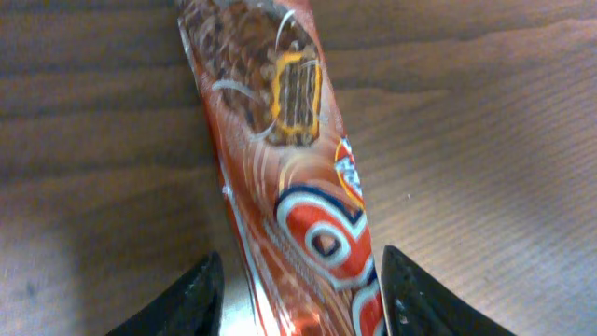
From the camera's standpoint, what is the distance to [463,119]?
135 mm

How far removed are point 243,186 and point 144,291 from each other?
0.051 m

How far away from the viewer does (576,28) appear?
15.9cm

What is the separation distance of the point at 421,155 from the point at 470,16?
0.232ft

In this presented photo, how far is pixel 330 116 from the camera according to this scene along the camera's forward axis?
84 millimetres

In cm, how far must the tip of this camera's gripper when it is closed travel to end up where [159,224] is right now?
4.7

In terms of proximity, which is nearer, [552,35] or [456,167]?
[456,167]

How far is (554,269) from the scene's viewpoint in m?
0.151

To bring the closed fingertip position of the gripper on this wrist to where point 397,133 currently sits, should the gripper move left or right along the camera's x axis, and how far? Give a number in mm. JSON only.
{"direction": "right", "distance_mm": 42}

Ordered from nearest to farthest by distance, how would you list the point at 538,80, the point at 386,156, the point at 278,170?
the point at 278,170
the point at 386,156
the point at 538,80

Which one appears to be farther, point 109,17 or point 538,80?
point 538,80

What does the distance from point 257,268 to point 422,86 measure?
0.331ft

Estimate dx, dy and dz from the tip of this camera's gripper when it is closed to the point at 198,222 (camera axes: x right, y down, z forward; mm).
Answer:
(-33, -16, 7)

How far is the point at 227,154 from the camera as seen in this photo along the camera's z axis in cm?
8.3

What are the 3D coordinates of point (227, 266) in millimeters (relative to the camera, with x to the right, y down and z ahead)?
(-24, 34, 104)

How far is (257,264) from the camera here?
8.1 centimetres

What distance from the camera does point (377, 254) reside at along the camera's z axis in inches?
4.78

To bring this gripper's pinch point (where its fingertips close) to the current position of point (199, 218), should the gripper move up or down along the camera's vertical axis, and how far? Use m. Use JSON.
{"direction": "up", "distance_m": 0.017}

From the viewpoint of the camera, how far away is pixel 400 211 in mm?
125

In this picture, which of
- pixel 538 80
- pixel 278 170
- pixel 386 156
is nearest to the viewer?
pixel 278 170

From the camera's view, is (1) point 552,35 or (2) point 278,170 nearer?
(2) point 278,170

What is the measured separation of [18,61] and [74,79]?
0.56 inches

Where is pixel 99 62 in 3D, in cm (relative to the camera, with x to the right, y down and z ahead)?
(-6.1, -3.2, 9.3)

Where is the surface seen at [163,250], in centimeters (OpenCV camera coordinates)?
(-4.3, 2.7, 9.8)

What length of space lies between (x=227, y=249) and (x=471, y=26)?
0.472 feet

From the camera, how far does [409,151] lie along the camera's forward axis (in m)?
0.126

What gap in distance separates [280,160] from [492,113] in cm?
11.6
